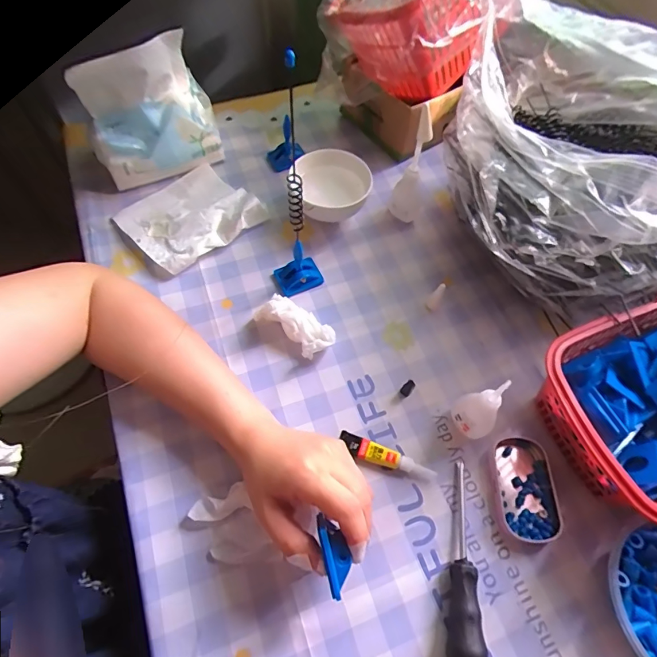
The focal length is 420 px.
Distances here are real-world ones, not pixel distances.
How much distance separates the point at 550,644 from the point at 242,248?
0.433 metres

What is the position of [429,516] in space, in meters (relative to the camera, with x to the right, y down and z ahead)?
(0.081, 0.151, 0.337)

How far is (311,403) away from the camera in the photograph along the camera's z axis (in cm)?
37.9

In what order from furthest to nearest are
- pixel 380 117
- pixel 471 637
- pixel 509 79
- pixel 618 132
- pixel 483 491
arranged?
pixel 380 117
pixel 509 79
pixel 618 132
pixel 483 491
pixel 471 637

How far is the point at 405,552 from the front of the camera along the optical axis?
324 mm

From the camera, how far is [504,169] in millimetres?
353

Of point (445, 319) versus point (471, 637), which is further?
point (445, 319)

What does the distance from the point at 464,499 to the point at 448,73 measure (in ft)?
1.470

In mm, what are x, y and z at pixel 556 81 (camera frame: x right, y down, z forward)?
(237, -256, 436)

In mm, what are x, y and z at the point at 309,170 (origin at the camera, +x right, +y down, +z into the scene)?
(-22, -180, 477)

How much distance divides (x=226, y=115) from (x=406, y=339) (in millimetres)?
410

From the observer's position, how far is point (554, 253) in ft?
1.065

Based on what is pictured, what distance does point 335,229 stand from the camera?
0.472 meters

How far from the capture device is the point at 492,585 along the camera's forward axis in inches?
12.42

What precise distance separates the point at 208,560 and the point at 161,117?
45.4cm

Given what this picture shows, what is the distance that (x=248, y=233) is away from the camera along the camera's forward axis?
466 millimetres

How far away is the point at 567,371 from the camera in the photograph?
351mm

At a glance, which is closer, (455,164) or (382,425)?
(382,425)

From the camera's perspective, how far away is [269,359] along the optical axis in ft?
1.307

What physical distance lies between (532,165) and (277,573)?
0.369 m

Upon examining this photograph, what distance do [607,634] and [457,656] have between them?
118 millimetres

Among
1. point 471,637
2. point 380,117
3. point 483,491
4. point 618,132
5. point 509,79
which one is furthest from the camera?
point 380,117

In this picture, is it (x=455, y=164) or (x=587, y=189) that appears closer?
(x=587, y=189)
